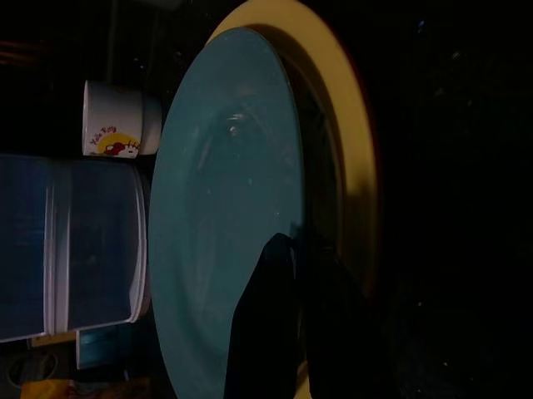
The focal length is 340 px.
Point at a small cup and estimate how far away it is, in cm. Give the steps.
Position in the image: (112, 108)
Edges: (110, 156), (114, 88)
Size in the image = √((114 − 110)² + (156 − 88)²) = 68 px
True size ≈ 7.5 cm
Depth = focal length × true size / size in the image = 340 × 7.5 / 68 = 37.5 cm
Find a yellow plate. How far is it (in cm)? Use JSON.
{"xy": [298, 35], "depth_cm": 13.3}
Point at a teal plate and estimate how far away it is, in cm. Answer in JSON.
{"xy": [228, 186], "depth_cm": 19.3}
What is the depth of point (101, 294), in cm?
39.4
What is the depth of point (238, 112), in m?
0.181
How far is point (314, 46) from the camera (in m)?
0.124
